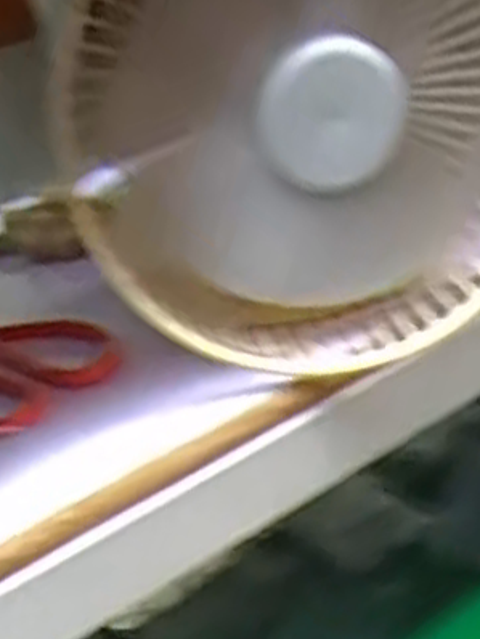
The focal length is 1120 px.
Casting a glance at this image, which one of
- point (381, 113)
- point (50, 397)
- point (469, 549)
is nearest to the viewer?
point (381, 113)

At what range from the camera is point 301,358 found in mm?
465

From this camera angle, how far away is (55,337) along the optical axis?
1.696 ft

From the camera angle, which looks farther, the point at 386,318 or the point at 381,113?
the point at 386,318

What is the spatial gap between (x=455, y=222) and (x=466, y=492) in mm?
286

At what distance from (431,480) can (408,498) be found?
0.071 feet

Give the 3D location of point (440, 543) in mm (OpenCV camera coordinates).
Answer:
(127, 141, 691)

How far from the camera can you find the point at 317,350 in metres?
0.472

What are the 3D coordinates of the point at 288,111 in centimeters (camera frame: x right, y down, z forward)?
(1.8, -7.4, 41.7)

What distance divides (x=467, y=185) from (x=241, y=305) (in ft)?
0.368

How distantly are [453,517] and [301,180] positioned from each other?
0.349 metres

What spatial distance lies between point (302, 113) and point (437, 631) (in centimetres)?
34.3

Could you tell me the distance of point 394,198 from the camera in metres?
0.488

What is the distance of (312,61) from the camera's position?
16.30 inches

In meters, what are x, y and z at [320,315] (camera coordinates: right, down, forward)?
(0.035, -0.001, 0.493)

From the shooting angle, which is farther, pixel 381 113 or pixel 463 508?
pixel 463 508

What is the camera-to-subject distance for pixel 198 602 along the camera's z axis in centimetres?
66.8

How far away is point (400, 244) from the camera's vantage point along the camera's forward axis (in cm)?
48.9

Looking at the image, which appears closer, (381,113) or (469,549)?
(381,113)

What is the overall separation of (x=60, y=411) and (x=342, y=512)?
0.997 feet

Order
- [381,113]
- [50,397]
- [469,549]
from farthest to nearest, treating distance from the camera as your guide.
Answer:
[469,549] > [50,397] > [381,113]

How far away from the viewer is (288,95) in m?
0.415

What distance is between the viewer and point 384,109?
0.425 meters
